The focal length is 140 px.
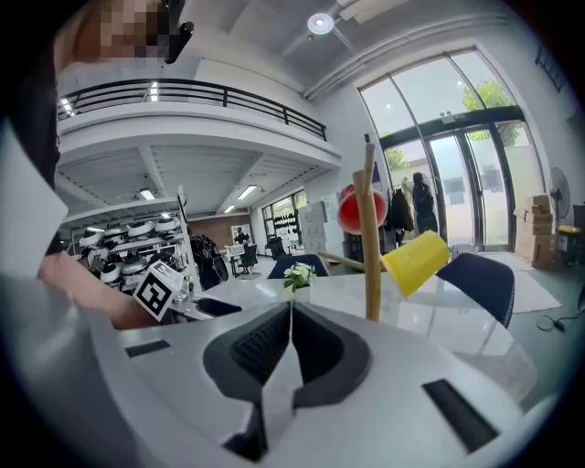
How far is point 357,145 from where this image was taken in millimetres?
2719

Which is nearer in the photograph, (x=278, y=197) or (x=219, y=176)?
(x=219, y=176)

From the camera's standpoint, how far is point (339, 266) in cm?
294.2

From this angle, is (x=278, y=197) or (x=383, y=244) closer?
(x=383, y=244)

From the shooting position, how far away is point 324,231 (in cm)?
329.4

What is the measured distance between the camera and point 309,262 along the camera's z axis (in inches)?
32.22

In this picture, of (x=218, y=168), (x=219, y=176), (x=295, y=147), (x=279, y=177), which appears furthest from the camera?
(x=279, y=177)

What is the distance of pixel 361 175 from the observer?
145 millimetres

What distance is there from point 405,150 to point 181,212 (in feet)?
13.240

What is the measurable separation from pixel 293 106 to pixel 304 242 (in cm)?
368.9

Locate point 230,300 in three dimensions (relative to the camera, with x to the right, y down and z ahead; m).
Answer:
(-0.304, 0.309, 0.575)

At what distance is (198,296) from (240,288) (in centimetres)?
51.4

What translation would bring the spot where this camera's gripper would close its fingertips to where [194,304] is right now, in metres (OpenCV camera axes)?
(-0.179, 0.076, 0.096)

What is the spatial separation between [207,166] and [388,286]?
337.8 cm

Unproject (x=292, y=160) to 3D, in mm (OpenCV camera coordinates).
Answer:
(-60, -1780, 3057)

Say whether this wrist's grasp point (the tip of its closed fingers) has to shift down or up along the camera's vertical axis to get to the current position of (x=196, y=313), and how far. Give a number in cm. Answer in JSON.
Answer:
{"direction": "down", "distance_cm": 8.1}

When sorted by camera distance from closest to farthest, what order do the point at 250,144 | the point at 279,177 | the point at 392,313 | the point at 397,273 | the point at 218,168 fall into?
the point at 397,273
the point at 392,313
the point at 250,144
the point at 218,168
the point at 279,177

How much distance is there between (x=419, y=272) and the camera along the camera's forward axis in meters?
0.126

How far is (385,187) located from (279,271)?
281.8cm

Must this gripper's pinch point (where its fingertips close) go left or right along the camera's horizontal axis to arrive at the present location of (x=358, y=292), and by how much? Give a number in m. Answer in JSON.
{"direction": "right", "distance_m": 0.246}

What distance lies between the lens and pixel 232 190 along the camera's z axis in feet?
12.365

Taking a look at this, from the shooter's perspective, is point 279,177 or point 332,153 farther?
point 279,177

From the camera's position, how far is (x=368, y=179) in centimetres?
14.4

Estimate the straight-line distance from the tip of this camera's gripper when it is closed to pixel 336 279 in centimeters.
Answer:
57.8

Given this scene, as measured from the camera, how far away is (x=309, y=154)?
2445 mm

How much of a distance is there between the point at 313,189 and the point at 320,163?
1.145 m

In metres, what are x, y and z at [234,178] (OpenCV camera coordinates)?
(-1.612, -1.478, 3.309)
